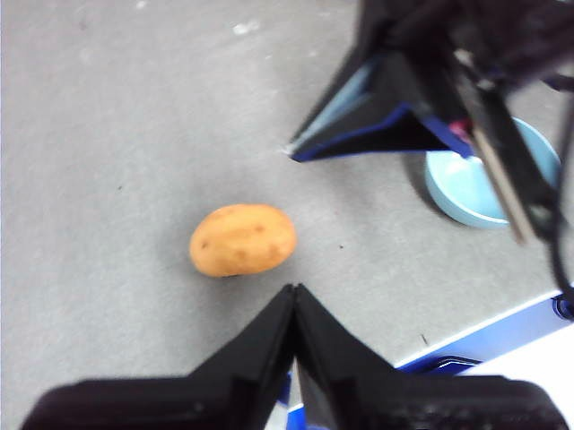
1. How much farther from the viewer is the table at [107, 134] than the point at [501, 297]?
The gap is 6.7 cm.
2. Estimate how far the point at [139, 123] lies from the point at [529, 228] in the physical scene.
I get 40.2 cm.
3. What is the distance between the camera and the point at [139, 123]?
The depth is 45.0 cm.
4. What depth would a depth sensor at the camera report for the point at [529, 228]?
I'd estimate 17.1 cm.
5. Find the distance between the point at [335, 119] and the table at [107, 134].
They're about 32.1 cm apart.
